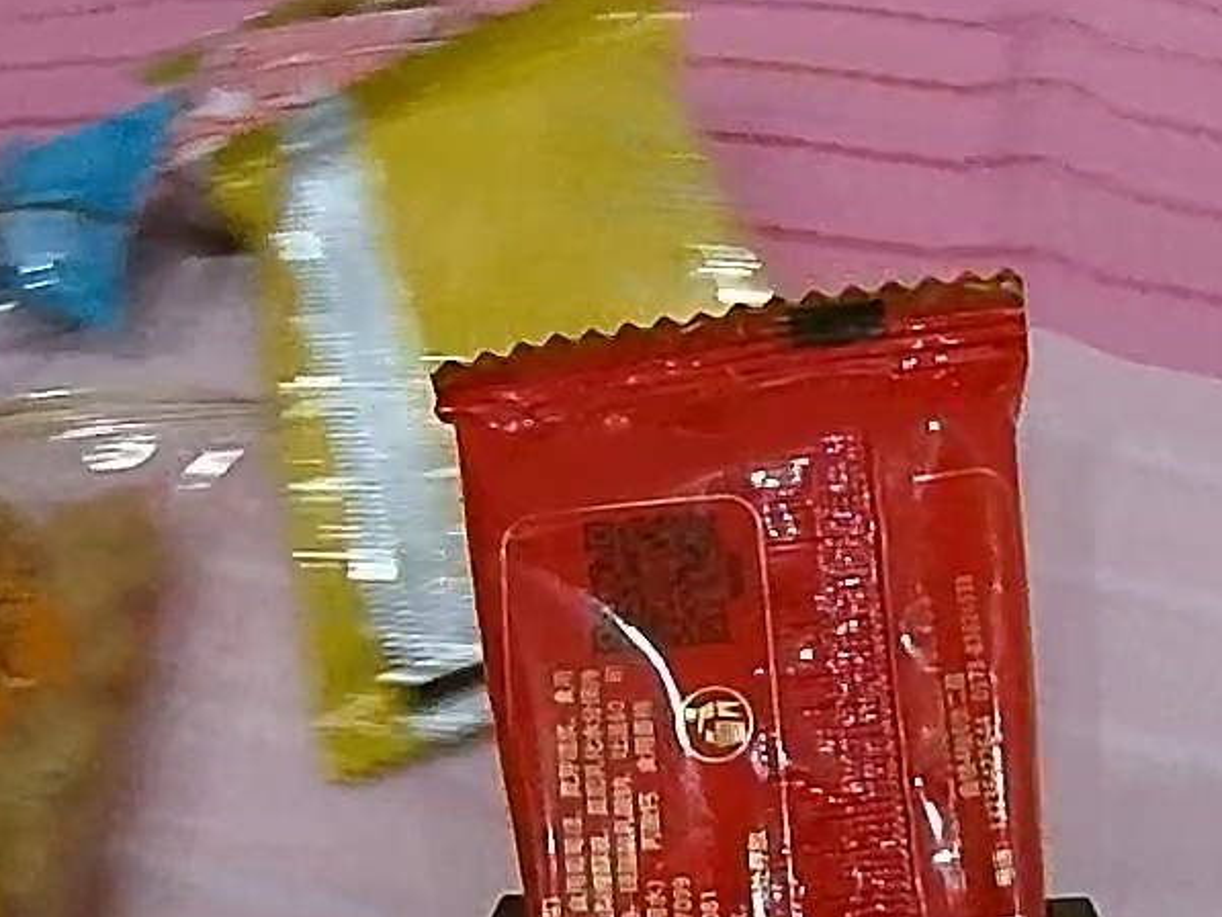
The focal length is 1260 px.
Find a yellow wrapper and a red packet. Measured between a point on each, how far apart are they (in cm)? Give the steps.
Yellow wrapper: pixel (520, 183), depth ≈ 15.2 cm
Red packet: pixel (750, 572), depth ≈ 11.6 cm
Difference across the image ≈ 5.9 cm
Depth difference = 15.2 - 11.6 = 3.6 cm
Distance = √(difference across the image² + depth difference²) = √(5.9² + 3.6²) = 6.9 cm
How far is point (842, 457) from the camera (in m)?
0.119
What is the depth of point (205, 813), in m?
0.138
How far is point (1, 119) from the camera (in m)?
0.215
